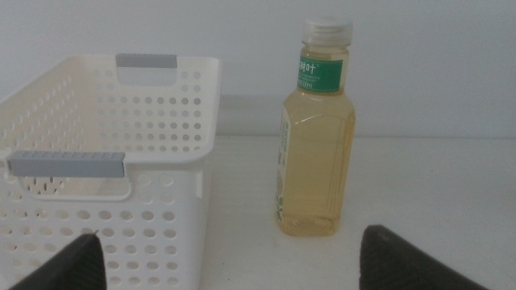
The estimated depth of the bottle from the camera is 34.5 cm.
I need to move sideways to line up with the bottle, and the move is 7.8 cm to the right.
